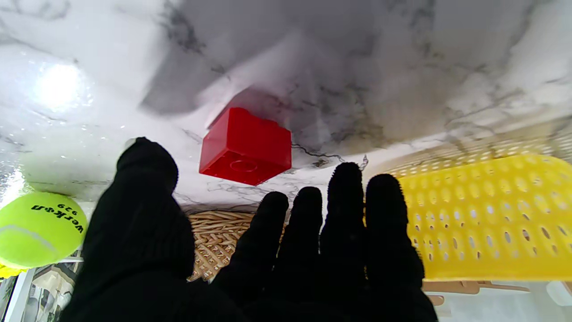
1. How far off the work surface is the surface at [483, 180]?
Its height is 1.9 cm.
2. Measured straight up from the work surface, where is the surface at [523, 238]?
It's 5.2 cm up.
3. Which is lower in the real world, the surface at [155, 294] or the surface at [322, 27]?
It's the surface at [322, 27].
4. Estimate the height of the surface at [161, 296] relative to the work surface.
It's 7.1 cm up.
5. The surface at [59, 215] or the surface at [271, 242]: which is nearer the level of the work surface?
The surface at [59, 215] is lower.
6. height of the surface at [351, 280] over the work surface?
Its height is 6.9 cm.
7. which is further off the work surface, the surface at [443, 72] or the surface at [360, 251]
It's the surface at [360, 251].
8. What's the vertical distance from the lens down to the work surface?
It's 6.6 cm up.
